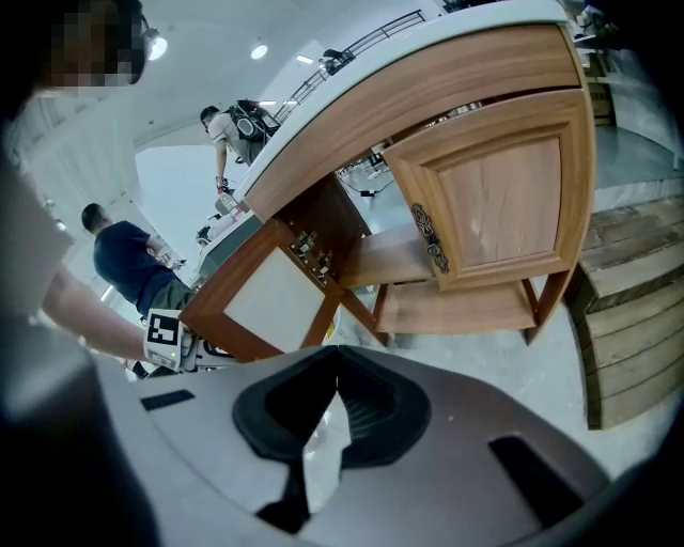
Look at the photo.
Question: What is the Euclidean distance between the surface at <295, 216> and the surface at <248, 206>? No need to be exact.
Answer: 119 millimetres

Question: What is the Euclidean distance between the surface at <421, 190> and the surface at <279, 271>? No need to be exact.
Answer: 293 millimetres

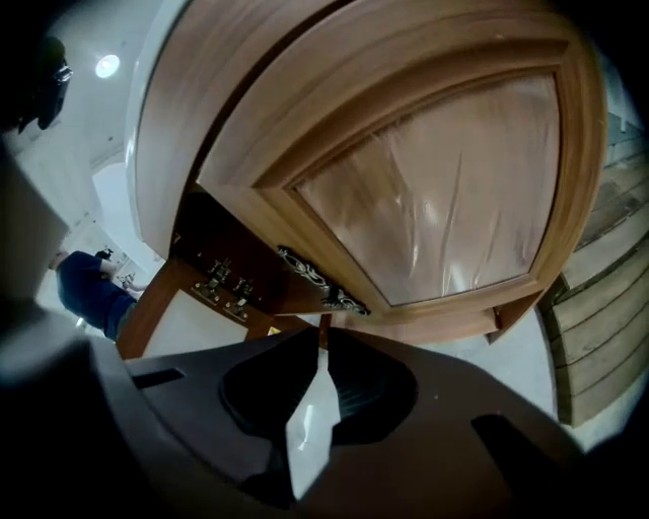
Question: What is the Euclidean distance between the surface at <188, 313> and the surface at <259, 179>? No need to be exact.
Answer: 310 millimetres

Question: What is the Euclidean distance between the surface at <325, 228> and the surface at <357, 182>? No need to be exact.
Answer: 38 millimetres

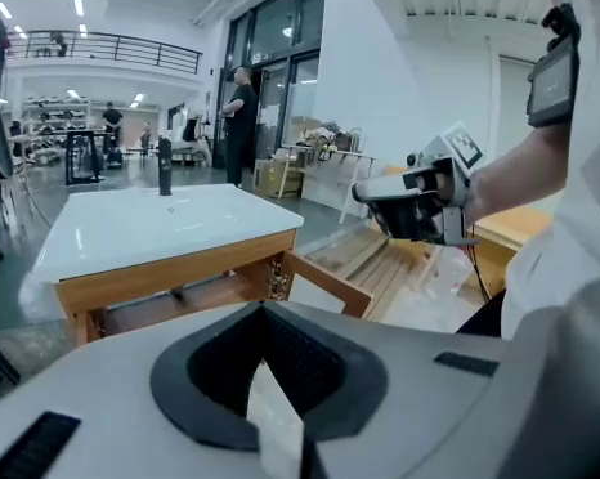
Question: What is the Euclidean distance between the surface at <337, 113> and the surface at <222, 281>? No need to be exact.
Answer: 2565 millimetres

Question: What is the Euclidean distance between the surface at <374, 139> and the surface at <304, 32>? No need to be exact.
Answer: 2643 millimetres

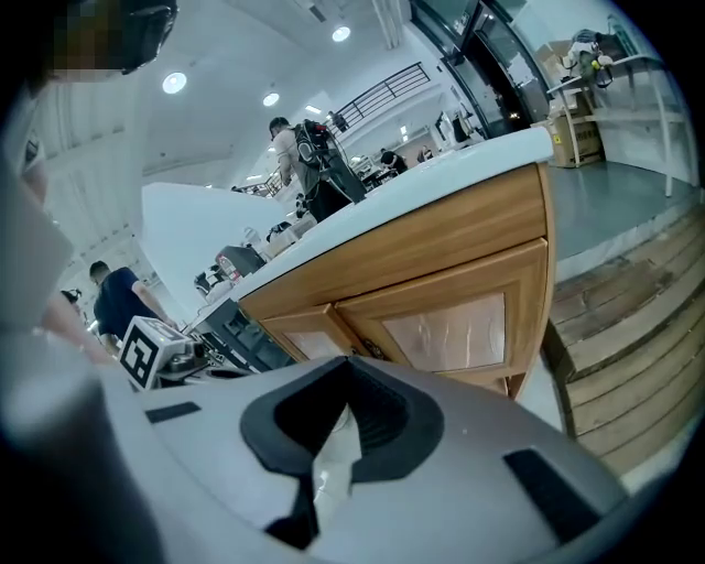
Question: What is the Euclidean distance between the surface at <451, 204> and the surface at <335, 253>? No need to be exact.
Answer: 139 millimetres

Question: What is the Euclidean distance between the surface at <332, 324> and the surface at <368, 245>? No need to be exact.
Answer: 161 millimetres

